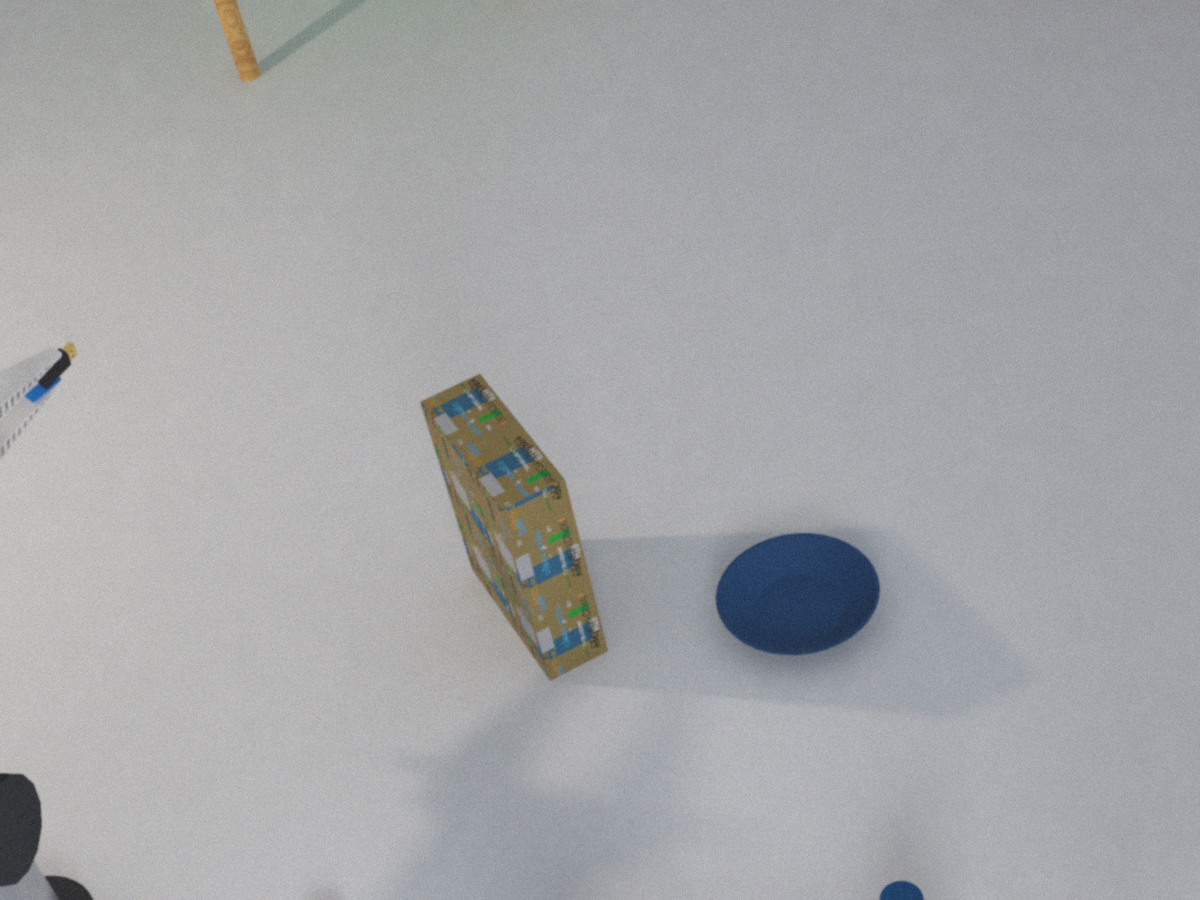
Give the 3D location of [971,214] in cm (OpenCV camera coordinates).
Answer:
(39.7, -25.2, 203.6)

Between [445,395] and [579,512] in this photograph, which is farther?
[579,512]

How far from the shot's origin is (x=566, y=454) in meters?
1.867

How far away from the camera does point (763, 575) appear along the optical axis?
5.560 ft

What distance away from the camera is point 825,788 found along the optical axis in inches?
60.13

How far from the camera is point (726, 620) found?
1.644m

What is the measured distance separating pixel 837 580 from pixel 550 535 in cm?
28.2

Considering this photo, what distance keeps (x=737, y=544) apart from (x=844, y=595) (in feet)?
0.400

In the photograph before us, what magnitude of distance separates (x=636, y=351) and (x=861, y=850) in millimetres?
657

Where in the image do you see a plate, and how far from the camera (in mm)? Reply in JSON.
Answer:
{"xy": [797, 594], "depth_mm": 1678}

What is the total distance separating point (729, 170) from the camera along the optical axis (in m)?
2.169

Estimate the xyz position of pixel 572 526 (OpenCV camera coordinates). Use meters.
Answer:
(-0.023, 0.063, 1.563)

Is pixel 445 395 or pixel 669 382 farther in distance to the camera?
pixel 669 382

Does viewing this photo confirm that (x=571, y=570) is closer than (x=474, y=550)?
Yes

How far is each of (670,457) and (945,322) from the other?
1.050 ft

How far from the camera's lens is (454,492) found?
1674 mm

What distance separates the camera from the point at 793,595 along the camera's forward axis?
167.8cm

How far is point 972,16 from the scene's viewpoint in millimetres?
2318
